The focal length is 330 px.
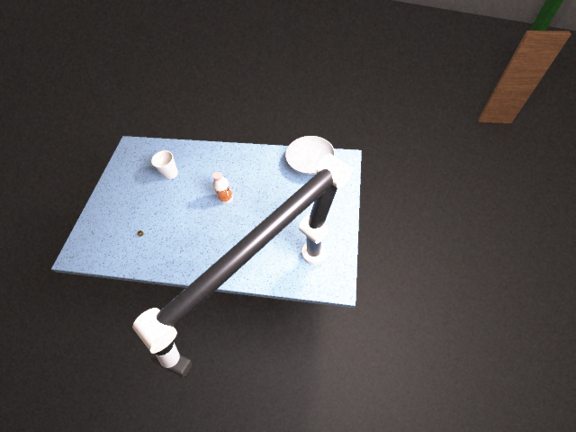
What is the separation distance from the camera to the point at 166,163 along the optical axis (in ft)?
4.43

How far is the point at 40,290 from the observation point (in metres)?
2.12

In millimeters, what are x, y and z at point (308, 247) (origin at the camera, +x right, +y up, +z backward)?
(64, -98, -1050)

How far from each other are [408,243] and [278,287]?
51.63 inches

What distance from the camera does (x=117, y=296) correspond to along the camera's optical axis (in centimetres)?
206.6

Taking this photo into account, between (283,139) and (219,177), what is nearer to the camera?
(219,177)

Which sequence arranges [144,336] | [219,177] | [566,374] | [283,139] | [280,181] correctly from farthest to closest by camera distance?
[283,139], [566,374], [280,181], [219,177], [144,336]

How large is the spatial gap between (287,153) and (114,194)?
0.71 m

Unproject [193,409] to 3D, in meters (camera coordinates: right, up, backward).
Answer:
(-0.487, -1.000, -1.718)

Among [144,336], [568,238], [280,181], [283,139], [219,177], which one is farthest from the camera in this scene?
[283,139]

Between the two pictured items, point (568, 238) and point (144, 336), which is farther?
point (568, 238)

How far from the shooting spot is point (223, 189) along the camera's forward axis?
119.3 centimetres

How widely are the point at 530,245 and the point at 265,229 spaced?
2039 mm

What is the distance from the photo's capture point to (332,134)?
8.712 ft

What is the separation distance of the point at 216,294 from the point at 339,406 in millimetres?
919

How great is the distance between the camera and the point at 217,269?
717 millimetres

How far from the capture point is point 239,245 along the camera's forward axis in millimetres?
740

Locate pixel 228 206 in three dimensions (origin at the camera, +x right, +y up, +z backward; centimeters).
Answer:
(-22.7, 3.6, -126.1)

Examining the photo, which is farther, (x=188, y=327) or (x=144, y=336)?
(x=188, y=327)

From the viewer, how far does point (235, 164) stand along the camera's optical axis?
4.488 feet

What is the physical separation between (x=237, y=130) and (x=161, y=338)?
230.5 centimetres

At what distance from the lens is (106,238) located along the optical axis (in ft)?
4.01

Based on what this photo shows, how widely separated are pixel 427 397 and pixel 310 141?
1.40 m
